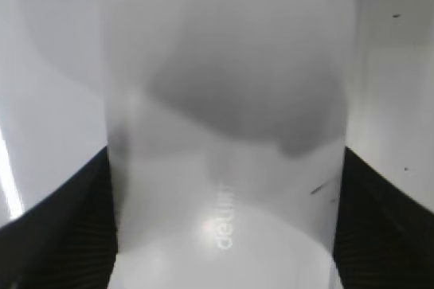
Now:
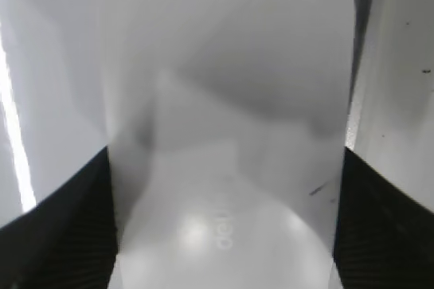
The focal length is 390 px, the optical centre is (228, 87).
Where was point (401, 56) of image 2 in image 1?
[377, 5]
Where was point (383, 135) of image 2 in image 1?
[368, 76]
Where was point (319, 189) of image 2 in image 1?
moved
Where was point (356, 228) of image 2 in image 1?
on the gripper
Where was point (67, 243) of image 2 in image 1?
on the gripper
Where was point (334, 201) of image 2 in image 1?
on the gripper
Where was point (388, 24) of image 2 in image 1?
out of view
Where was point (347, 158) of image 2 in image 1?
on the gripper
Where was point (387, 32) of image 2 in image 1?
out of view
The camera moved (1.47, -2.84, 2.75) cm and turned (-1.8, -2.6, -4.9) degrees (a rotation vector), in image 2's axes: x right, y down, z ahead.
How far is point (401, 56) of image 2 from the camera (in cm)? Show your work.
Same point in image 1: (377, 5)
Lens distortion: small
With the camera's turn undone = (377, 5) rotated by (1.8, 2.6, 4.9) degrees = (406, 5)
Disparity in y = 5 - 56 = -51 px
Pixels from centre = 5 - 87 = -82 px
Depth = (focal length * move down - pixels from centre * move ahead) / disparity = (390 * (-2.84) - (-82) * 2.75) / (-51) = (-1107.6 - (-225.5)) / (-51) = -882.1 / (-51) = 17.3 cm
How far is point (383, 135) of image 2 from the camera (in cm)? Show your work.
Same point in image 1: (368, 76)
Lens distortion: small
With the camera's turn undone = (368, 76) rotated by (1.8, 2.6, 4.9) degrees = (389, 76)
Disparity in y = 76 - 135 = -59 px
Pixels from centre = 76 - 87 = -11 px
Depth = (focal length * move down - pixels from centre * move ahead) / disparity = (390 * (-2.84) - (-11) * 2.75) / (-59) = (-1107.6 - (-30.25)) / (-59) = -1077.35 / (-59) = 18.3 cm
